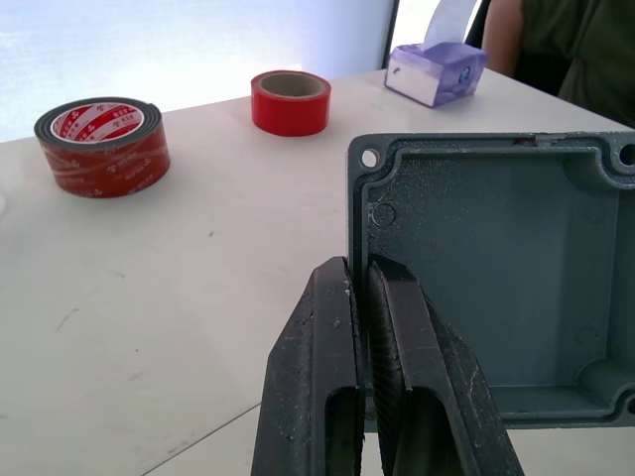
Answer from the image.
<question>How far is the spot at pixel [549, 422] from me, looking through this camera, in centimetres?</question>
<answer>9.6 cm</answer>
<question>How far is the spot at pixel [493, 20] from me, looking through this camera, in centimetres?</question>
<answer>84.6 cm</answer>
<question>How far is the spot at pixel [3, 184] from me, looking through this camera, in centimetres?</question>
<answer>34.1 cm</answer>
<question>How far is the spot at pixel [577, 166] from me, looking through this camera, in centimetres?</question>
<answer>9.8 cm</answer>
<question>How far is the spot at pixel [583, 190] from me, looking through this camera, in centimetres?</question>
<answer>10.1 cm</answer>
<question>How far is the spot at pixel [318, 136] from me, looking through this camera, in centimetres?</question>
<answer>46.1 cm</answer>
